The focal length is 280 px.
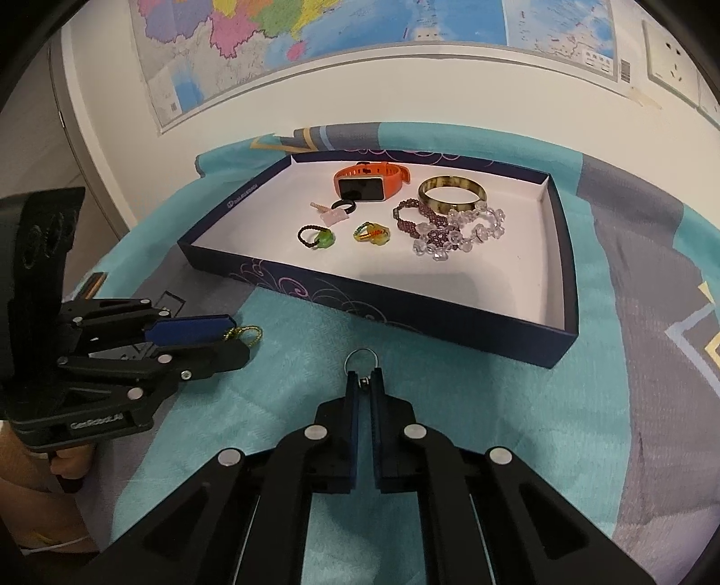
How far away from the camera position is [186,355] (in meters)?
0.12

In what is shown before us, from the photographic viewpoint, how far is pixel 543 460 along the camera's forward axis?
9.0 centimetres

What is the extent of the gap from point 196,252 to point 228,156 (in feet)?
1.18

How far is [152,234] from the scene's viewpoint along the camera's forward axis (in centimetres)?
31.5

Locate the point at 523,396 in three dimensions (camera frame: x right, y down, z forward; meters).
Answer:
(0.078, 0.041, 0.112)

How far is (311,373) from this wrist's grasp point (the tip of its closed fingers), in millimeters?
31

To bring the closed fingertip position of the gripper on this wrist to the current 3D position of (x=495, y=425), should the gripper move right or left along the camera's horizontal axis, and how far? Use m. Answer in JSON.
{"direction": "right", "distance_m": 0.059}

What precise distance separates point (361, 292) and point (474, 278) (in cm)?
7.6

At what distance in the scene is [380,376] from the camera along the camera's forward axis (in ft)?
0.38

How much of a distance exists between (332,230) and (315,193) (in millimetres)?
79

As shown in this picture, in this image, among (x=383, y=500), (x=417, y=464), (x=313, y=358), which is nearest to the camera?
(x=417, y=464)

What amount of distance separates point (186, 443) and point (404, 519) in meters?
0.12

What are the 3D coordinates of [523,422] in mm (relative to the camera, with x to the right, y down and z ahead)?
(74, 51, 104)

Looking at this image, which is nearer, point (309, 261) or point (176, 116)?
point (309, 261)

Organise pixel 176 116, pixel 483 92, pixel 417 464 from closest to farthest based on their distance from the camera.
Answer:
pixel 417 464 < pixel 483 92 < pixel 176 116

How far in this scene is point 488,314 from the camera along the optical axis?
110mm

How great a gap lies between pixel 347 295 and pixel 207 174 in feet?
1.80

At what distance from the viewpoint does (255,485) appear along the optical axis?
2.53 inches

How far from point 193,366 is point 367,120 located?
14.10 inches

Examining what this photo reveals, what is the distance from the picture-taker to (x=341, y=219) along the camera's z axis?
0.22 m

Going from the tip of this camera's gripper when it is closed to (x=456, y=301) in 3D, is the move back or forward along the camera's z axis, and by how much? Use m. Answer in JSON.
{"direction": "forward", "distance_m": 0.025}

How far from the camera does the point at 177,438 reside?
0.12m

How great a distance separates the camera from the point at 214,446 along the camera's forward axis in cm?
11.9

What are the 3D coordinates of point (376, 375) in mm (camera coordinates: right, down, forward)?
(6, 27, 116)

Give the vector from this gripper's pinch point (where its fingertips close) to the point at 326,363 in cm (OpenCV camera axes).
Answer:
(-2.0, -0.9, 1.4)

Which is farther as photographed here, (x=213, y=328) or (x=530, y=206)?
(x=530, y=206)

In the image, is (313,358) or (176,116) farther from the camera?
(176,116)
